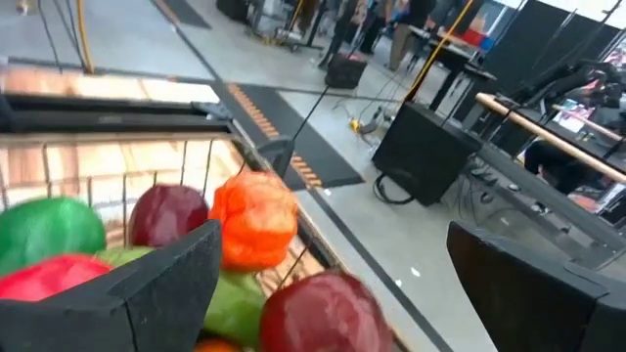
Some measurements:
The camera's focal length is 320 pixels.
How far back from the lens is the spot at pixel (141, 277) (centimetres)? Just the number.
6.5
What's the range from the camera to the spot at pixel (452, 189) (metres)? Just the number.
2.766
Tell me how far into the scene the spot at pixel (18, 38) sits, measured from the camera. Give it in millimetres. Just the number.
2086
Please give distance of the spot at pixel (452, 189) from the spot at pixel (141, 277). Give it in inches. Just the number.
117.6
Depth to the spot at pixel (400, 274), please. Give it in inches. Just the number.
67.1
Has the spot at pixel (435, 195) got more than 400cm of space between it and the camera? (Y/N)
N.
